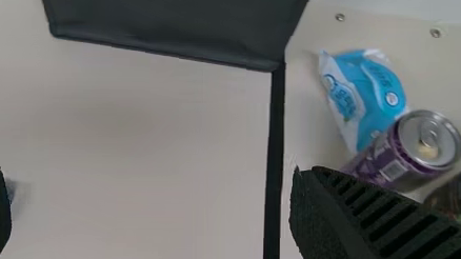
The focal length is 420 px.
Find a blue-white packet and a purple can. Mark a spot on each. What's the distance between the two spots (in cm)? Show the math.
Blue-white packet: pixel (366, 96), depth ≈ 46.0 cm
Purple can: pixel (421, 145), depth ≈ 33.0 cm
Gap across the image ≈ 5.9 cm
Depth gap = 46.0 − 33.0 = 13.0 cm
Straight-line distance = √(gap across the image² + depth gap²) = √(5.9² + 13.0²) = 14.3 cm
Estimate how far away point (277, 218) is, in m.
0.447
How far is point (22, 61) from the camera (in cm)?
49.7
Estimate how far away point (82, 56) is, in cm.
50.8
